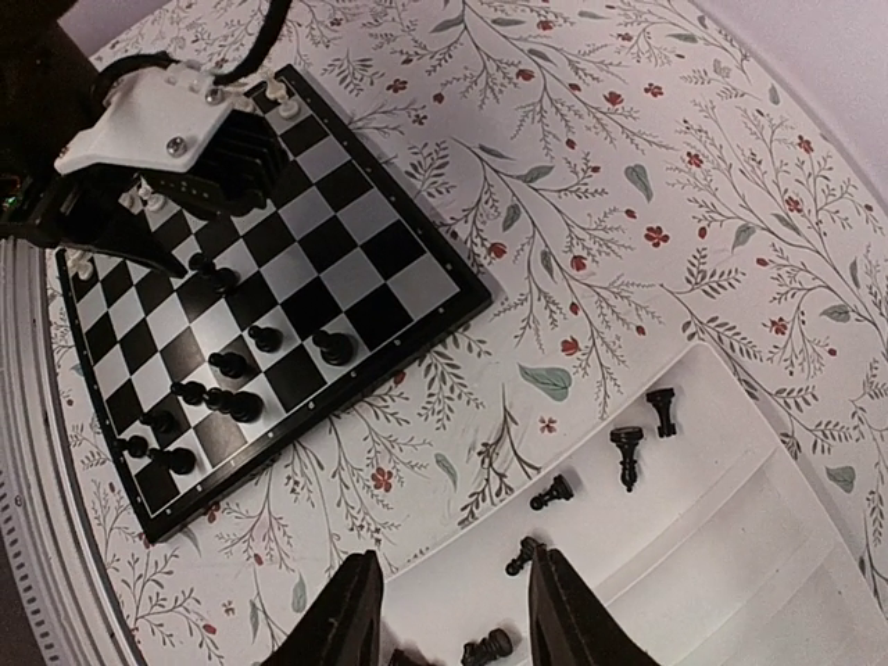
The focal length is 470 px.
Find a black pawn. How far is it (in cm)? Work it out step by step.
Pixel: (335, 346)
Endpoints: (315, 346), (354, 351)
Size in pixels = √((354 - 315)² + (351 - 346)²) = 39 px
Physical size ≈ 2.3 cm
Depth = focal length × physical size / size in pixels = 470 × 2.3 / 39 = 27.7 cm
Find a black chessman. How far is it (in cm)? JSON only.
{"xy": [559, 491], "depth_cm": 24.7}
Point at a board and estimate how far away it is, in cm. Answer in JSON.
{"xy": [340, 255], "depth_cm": 29.4}
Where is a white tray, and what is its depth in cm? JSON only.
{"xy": [719, 565], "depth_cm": 23.0}
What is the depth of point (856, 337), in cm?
25.8
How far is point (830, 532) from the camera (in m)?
0.224
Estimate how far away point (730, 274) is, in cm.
28.2
